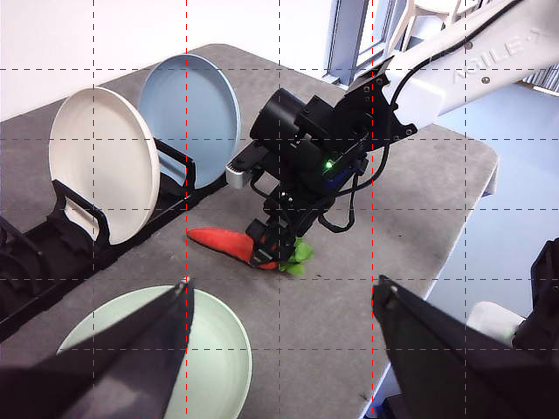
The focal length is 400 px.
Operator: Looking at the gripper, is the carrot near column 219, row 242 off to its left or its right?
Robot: left
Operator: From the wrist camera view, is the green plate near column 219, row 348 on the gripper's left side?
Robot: Yes.
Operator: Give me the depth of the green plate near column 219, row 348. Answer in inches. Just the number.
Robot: 17.3
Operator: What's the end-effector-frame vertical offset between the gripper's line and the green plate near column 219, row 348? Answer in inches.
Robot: 8.9 down
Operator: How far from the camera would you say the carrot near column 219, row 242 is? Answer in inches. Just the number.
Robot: 21.3
